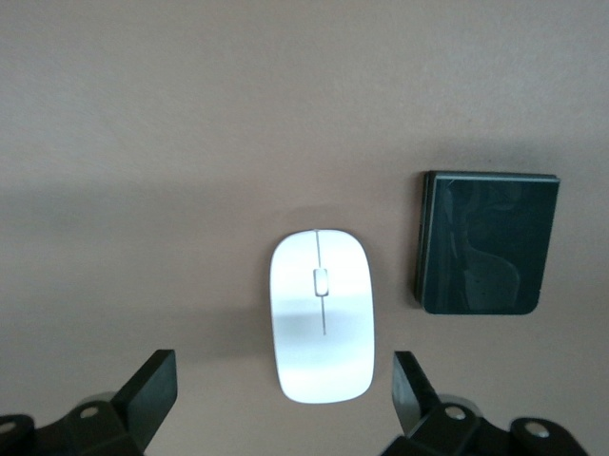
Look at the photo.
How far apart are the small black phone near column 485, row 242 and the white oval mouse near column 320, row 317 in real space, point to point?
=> 102 millimeters.
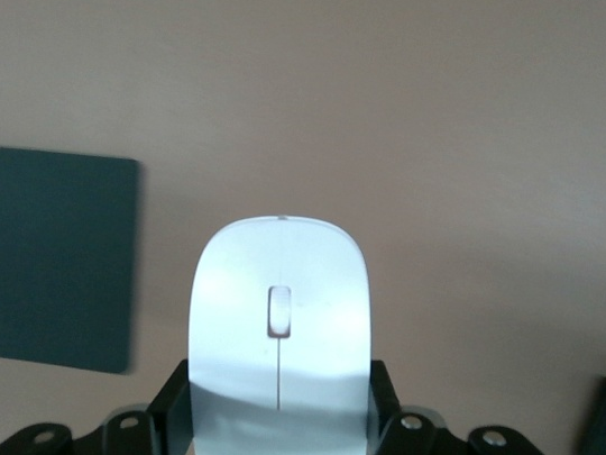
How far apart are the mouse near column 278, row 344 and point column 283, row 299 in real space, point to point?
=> 14 millimeters.
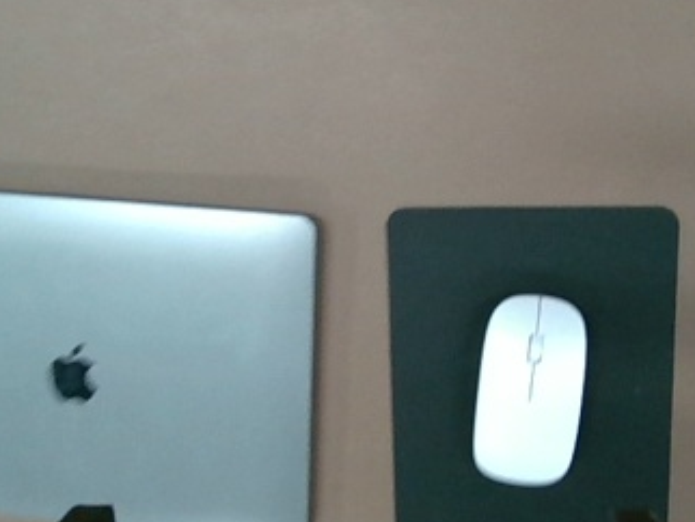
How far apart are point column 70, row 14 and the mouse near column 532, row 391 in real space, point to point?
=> 343 millimeters.
